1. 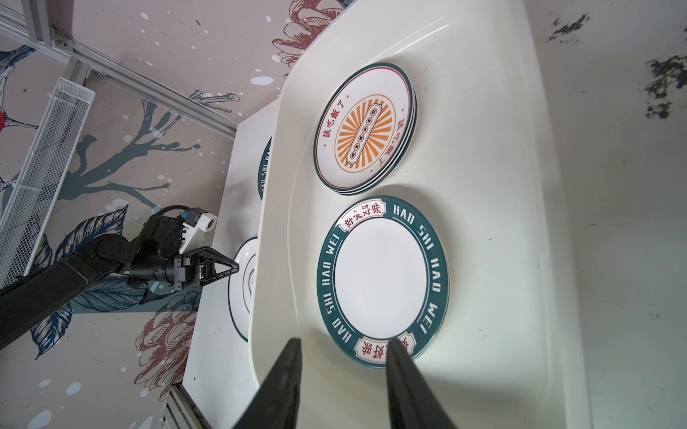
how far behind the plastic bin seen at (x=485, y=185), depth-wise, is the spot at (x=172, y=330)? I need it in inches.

about 17.4 in

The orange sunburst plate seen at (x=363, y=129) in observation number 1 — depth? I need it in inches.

about 14.0 in

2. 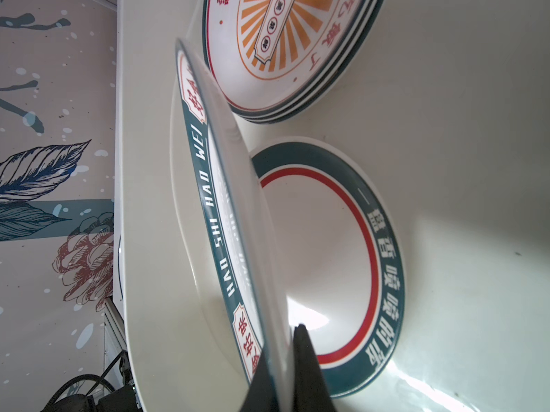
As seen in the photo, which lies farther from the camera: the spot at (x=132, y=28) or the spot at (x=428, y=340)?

the spot at (x=132, y=28)

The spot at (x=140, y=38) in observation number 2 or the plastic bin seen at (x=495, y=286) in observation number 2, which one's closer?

the plastic bin seen at (x=495, y=286) in observation number 2

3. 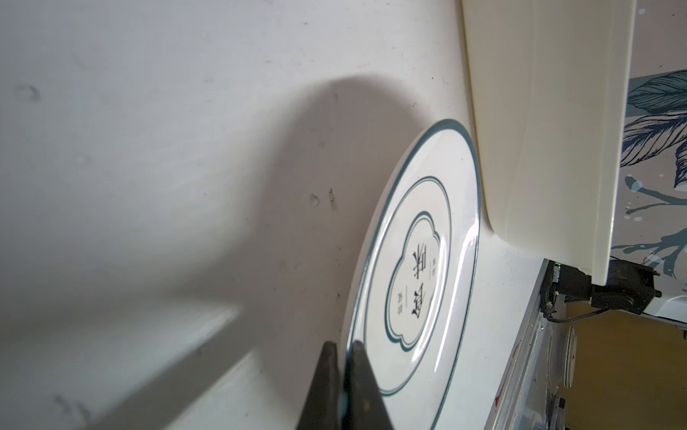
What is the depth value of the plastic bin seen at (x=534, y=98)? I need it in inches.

about 6.9 in

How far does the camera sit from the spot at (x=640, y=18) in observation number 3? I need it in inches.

about 22.4 in

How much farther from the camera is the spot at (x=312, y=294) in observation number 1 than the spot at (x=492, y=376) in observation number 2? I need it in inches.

10.4 in

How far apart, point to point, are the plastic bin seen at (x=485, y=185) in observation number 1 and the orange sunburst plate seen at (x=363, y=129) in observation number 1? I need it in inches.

about 7.2 in

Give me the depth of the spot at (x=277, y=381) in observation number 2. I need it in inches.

about 2.6 in

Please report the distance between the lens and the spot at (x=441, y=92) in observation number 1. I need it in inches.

about 11.7 in

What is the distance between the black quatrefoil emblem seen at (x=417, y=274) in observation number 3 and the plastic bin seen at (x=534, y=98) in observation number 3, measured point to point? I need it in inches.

about 5.4 in

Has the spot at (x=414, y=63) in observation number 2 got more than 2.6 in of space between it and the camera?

yes

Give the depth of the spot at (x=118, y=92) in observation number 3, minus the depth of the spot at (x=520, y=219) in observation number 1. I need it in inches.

-6.2 in

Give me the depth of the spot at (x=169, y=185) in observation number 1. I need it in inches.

about 27.3 in

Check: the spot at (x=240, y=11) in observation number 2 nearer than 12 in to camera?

yes

